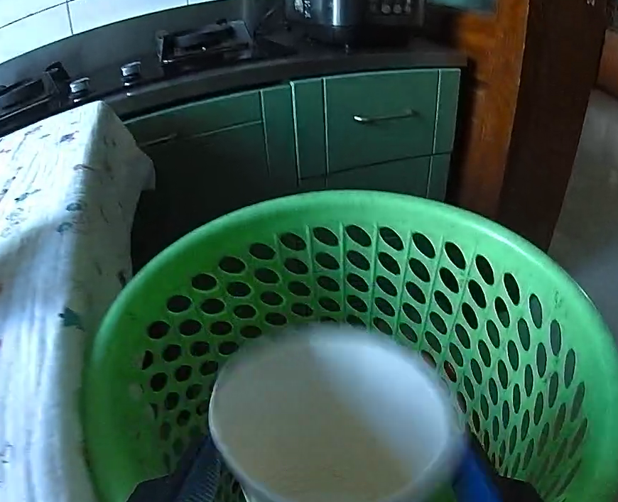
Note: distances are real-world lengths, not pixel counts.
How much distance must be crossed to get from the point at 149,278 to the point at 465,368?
0.236 metres

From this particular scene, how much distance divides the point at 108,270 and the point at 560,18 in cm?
96.2

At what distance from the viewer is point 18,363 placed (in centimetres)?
17.6

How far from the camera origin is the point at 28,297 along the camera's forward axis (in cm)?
21.9

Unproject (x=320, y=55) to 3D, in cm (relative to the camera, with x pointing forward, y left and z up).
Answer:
(80.6, -1.7, 39.1)

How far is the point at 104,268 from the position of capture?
298mm

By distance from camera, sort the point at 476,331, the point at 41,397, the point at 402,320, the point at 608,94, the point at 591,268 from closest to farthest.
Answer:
the point at 41,397 → the point at 476,331 → the point at 402,320 → the point at 591,268 → the point at 608,94

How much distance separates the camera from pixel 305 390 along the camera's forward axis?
0.392ft

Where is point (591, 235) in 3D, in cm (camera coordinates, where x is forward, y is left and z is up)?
(162.0, -121.4, 11.8)

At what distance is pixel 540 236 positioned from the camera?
3.649ft

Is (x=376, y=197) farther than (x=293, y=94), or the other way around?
(x=293, y=94)

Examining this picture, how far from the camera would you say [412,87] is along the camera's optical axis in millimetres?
866

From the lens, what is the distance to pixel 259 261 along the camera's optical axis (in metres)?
0.303

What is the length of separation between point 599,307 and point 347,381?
1525mm

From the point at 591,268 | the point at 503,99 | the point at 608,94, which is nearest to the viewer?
the point at 503,99

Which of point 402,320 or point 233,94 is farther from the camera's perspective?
point 233,94

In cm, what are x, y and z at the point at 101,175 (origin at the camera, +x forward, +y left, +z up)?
(41.0, 21.0, 8.5)

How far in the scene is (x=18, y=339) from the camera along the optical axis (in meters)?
0.190

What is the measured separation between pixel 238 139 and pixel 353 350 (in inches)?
28.95

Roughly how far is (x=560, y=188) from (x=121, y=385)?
115.6 cm

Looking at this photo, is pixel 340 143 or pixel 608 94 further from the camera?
pixel 608 94

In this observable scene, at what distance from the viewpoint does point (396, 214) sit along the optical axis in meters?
0.298

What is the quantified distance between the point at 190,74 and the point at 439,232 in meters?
0.637
